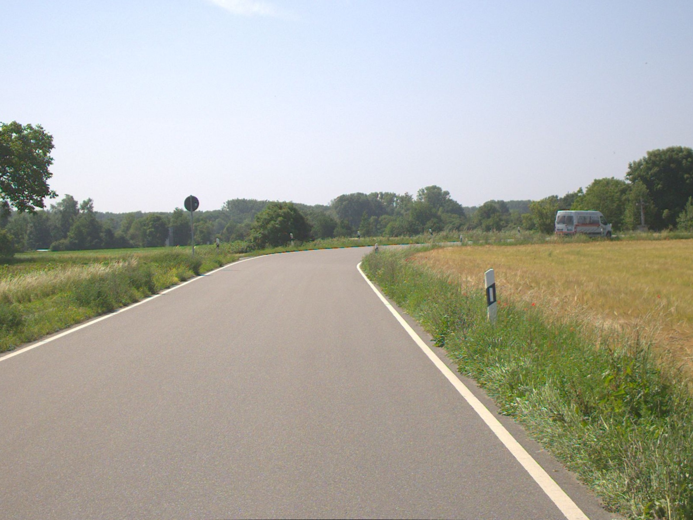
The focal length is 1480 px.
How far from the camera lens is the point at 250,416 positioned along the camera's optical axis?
12479mm

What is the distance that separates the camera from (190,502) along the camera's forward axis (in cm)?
854

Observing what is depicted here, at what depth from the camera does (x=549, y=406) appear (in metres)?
11.6

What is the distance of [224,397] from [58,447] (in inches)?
132

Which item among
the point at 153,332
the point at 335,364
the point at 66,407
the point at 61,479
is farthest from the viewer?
the point at 153,332

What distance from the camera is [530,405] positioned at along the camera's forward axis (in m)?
12.4

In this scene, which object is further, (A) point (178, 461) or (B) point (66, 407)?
(B) point (66, 407)

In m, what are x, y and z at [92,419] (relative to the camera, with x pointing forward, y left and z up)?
(12.43, 2.14, -1.33)

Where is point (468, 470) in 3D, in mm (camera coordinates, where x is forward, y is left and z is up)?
(9709, -800, -1364)

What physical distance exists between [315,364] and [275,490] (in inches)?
340

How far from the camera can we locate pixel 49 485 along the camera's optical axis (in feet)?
30.3

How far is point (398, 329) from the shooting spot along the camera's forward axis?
23791mm

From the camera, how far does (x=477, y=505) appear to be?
8479mm

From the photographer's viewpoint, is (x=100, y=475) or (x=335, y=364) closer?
(x=100, y=475)

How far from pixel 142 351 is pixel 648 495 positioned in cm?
1257

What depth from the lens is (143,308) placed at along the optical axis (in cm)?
2996

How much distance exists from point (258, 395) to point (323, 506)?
18.9ft

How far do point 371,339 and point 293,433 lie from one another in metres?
10.0

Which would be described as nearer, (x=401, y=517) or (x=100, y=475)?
(x=401, y=517)

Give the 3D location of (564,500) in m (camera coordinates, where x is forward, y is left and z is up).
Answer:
(8.65, -1.26, -1.39)

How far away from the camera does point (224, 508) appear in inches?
328

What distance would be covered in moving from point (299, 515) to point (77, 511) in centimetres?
127

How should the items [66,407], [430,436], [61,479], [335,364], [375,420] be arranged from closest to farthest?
[61,479] → [430,436] → [375,420] → [66,407] → [335,364]
